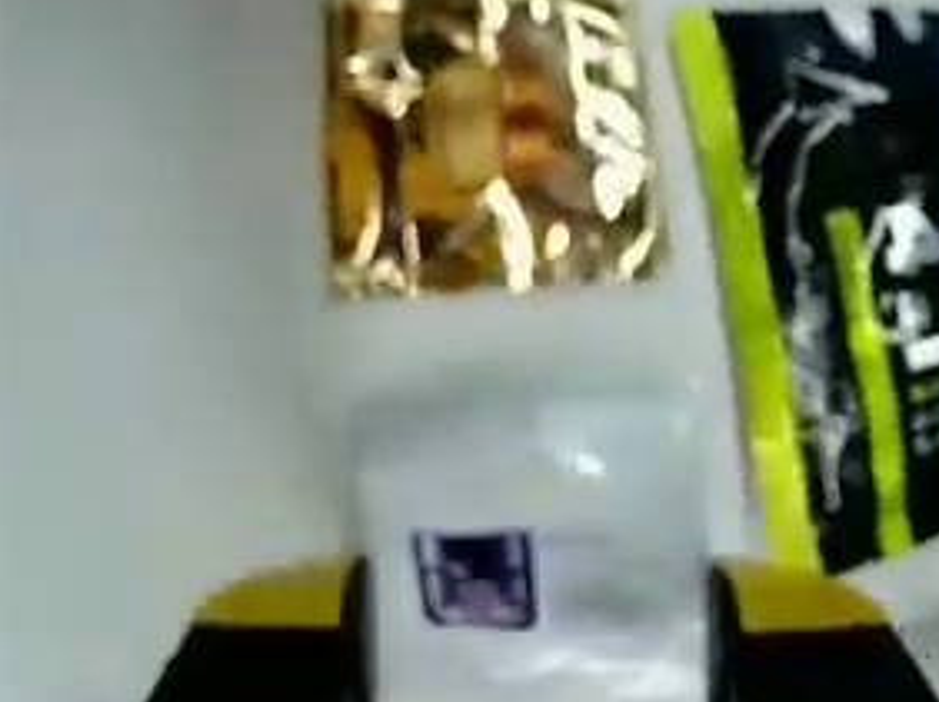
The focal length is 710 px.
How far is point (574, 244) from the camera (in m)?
0.134
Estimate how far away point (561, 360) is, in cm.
13.2
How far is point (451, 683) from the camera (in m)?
0.123
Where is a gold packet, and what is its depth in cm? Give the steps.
Location: (481, 101)
Opposite edges: (326, 141), (646, 131)
Size in pixels = √((646 - 326)² + (141 - 131)²) = 320 px
Real size ≈ 6.3 cm
Depth = focal length · real size / size in pixels = 710 · 6.3 / 320 = 14.0 cm
